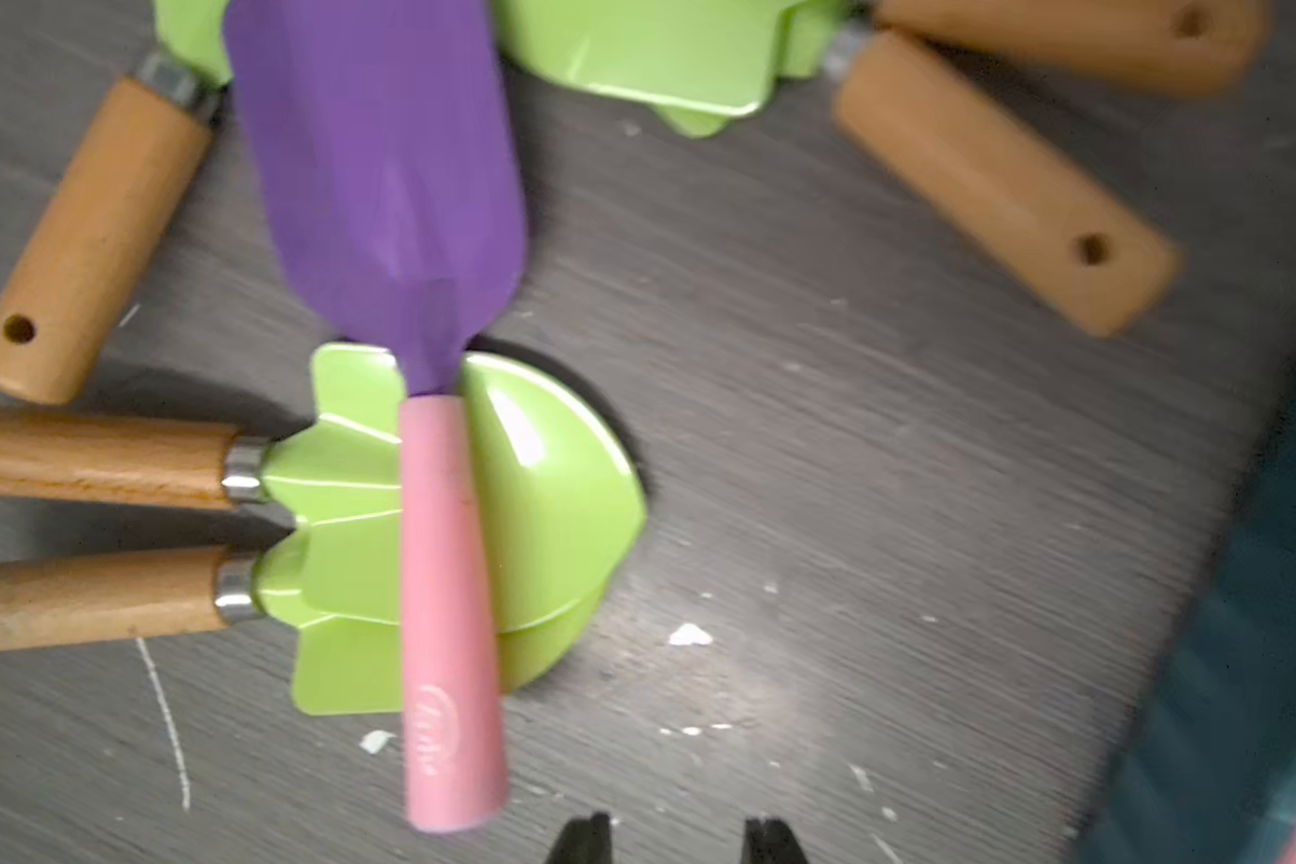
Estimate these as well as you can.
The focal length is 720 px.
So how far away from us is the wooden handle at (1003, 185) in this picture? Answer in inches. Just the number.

6.0

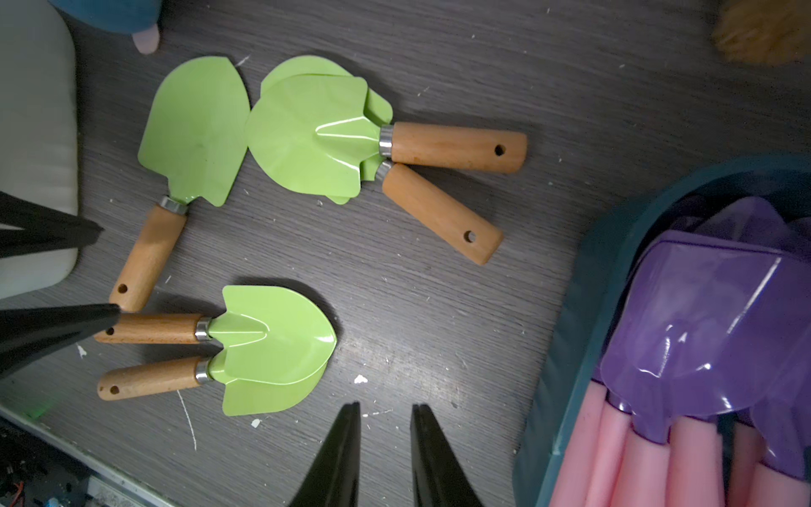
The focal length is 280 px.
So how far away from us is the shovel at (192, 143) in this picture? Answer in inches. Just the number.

8.6

